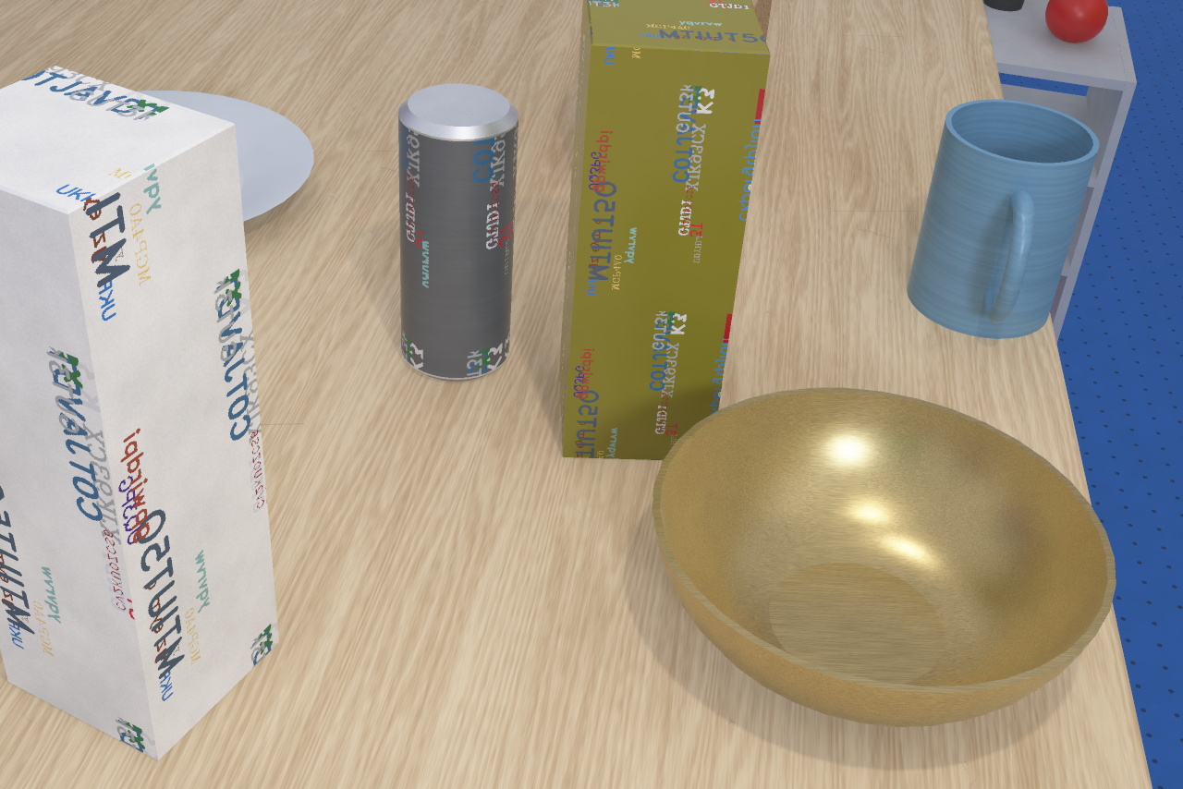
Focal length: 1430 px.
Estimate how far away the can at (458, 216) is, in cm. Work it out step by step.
Real size ≈ 13.9 cm
Opposite edges: (458, 84), (458, 381)
Size in pixels = 381 - 84 = 297 px
Distance = focal length × real size / size in pixels = 1430 × 13.9 / 297 = 66.9 cm
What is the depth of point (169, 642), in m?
0.48
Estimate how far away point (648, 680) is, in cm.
54.3
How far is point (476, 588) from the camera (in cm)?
57.7
